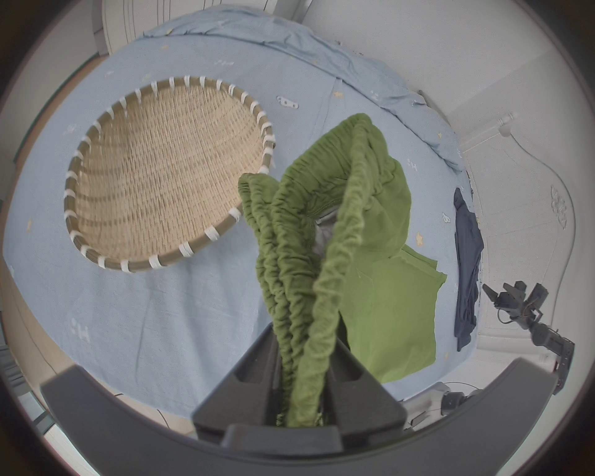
<question>How far back from the lens is point (192,214), in centimetres?</question>
<answer>18.9 cm.</answer>
<question>Estimate how far point (430,184) lies from point (419,259) in the physical scene. In centimetres, please.</question>
<answer>The distance is about 31.2 cm.</answer>
<question>Tell me the distance from the camera to point (262,327). In centimetres, please.</question>
<answer>Depth: 19.8 cm.</answer>
<question>How far off is point (398,138) from whoever took this picture, in centimetres?</question>
<answer>Somewhere near 41.5 cm.</answer>
<question>Is point (419,259) further away from the camera than point (430,184)? Return a boolean.</question>
<answer>false</answer>
<question>How far from the camera would you say point (396,110) is, in centimetres?</question>
<answer>Depth: 43.0 cm.</answer>
<question>Checking: how far is point (223,334) from my camera right now, in centimetres?</question>
<answer>Around 18.0 cm.</answer>
<question>Distance between point (396,110) and point (262,327) please
In centimetres, please.</question>
<answer>About 75.3 cm.</answer>
